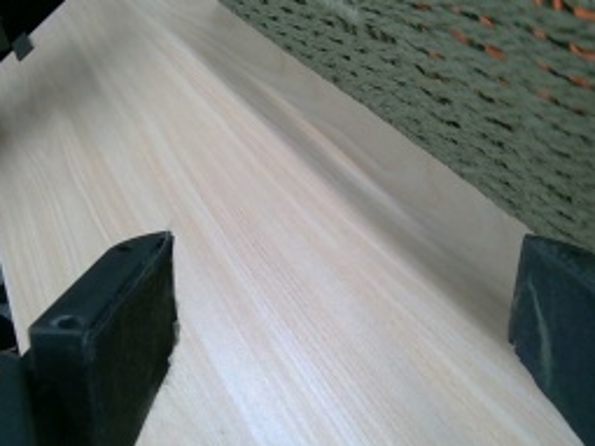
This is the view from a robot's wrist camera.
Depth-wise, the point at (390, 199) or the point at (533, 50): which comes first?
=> The point at (533, 50).
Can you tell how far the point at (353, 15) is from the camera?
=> Approximately 19.6 centimeters.
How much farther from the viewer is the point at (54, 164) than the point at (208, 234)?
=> Approximately 11.4 centimeters.
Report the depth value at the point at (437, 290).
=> Approximately 20.6 centimeters.
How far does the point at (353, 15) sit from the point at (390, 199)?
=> Approximately 8.3 centimeters.
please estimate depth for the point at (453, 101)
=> Approximately 17.8 centimeters.
